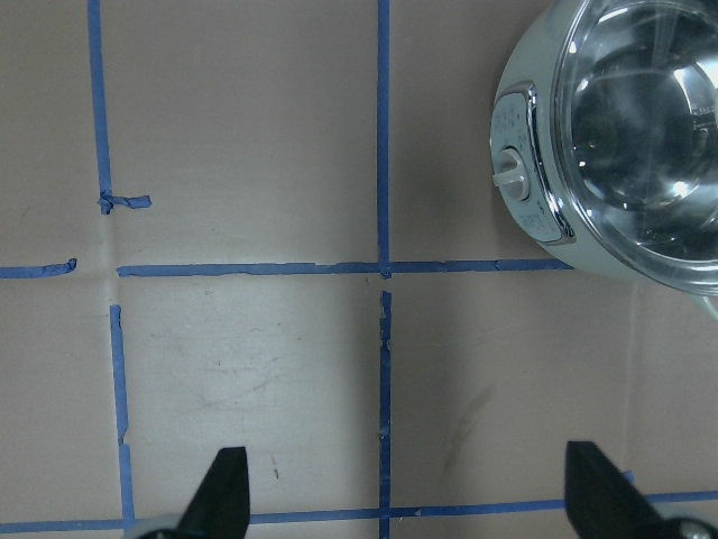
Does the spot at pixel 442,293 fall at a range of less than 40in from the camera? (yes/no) Yes
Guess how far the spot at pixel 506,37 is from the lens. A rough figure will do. It's roughly 18in from the lens.
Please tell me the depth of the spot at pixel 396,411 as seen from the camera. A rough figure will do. It's roughly 19in from the lens.
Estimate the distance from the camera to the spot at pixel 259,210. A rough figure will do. About 18in.
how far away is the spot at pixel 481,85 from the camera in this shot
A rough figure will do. Somewhere near 18in.
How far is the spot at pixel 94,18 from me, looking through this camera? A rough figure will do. The spot at pixel 94,18 sits about 17in away.
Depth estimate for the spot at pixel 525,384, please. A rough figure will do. About 19in.
